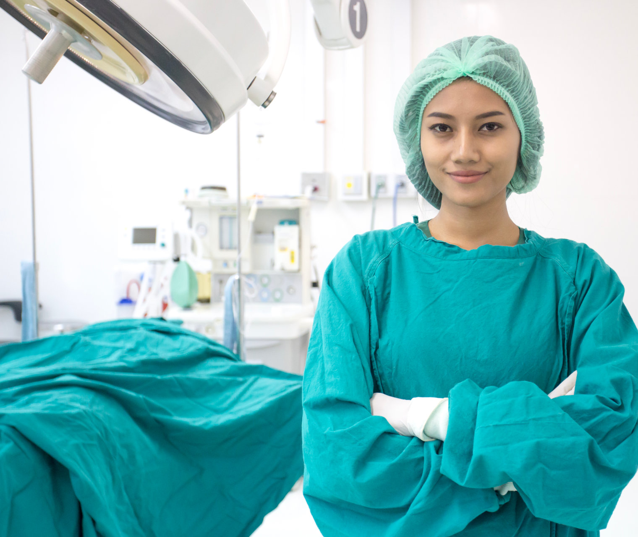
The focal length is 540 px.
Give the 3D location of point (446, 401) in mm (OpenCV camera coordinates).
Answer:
(171, 179, 728)

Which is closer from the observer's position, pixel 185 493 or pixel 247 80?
pixel 247 80

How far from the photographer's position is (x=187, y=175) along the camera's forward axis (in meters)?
3.32

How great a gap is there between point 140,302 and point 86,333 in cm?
88

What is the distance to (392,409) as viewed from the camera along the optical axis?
2.53 feet

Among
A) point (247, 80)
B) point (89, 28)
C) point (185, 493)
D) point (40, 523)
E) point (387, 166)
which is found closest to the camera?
point (89, 28)

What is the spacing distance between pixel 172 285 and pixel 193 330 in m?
0.26

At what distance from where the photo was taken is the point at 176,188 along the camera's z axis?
10.9 feet

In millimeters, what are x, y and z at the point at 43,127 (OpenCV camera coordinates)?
(-1720, -878, 3375)

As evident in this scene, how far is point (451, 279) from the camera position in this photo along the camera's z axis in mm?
853

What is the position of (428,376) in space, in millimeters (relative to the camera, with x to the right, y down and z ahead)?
(165, 163, 813)

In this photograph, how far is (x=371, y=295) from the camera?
0.86 m

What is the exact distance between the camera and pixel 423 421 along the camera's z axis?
72 centimetres

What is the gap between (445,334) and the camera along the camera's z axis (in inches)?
32.2

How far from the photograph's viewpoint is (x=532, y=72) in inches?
96.0

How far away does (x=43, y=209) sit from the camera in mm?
3406

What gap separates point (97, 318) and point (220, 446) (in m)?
2.36

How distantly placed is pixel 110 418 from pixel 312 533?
1.03 m

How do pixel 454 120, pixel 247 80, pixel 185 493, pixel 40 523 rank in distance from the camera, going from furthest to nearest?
pixel 185 493
pixel 40 523
pixel 454 120
pixel 247 80

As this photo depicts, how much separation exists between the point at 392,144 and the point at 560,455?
261cm

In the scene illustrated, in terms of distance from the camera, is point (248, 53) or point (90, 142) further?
point (90, 142)

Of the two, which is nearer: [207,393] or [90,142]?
[207,393]

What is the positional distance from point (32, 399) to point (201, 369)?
0.51 m
